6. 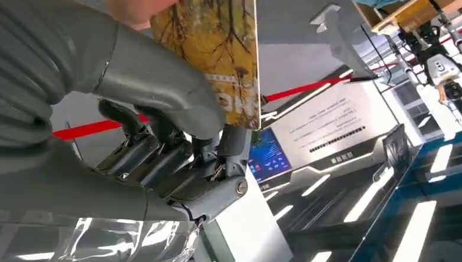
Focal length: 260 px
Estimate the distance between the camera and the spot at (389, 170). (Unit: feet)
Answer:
13.0 feet
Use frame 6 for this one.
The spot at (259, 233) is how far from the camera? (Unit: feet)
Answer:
11.2 feet
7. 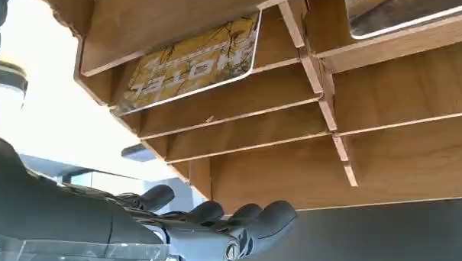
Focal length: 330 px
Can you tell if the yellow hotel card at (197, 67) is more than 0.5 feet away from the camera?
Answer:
No
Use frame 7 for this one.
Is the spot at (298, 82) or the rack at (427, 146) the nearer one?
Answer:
The spot at (298, 82)
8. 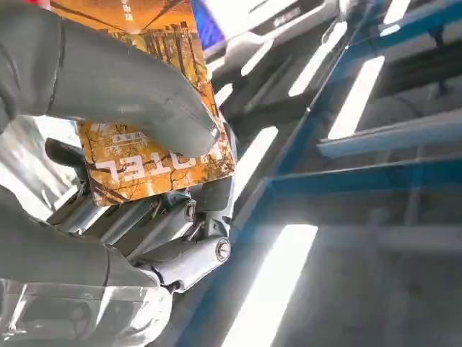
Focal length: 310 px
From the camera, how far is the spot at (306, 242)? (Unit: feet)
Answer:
6.4 feet
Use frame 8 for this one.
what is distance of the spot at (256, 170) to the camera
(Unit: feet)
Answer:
10.2 feet
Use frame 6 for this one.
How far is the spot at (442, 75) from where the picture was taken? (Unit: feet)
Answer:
10.1 feet
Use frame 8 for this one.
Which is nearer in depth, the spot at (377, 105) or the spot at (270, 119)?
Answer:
The spot at (377, 105)
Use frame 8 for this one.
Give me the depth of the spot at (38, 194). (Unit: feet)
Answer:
9.0 feet
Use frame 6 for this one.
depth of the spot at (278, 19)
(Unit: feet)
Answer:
9.1 feet
